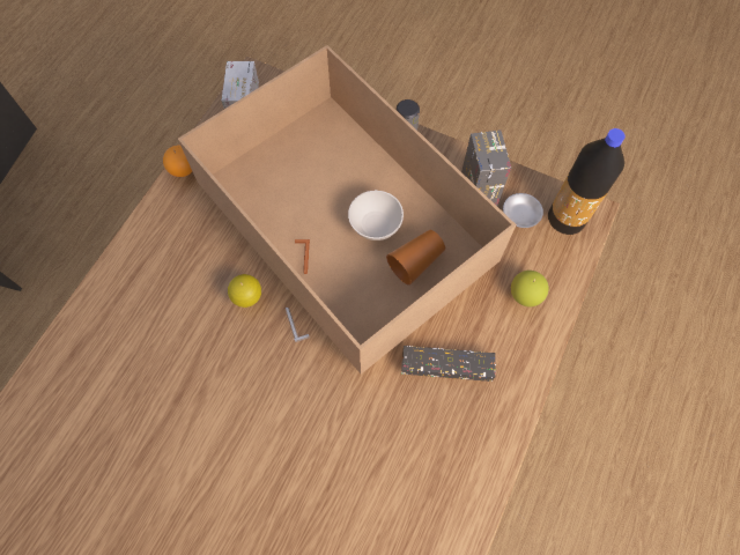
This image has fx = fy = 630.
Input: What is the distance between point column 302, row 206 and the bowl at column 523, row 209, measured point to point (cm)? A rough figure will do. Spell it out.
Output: Fifty-one centimetres
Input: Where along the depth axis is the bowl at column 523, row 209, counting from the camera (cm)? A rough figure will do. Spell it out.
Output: One hundred forty-four centimetres
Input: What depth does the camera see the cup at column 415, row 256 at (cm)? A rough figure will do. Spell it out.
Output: One hundred thirty-one centimetres
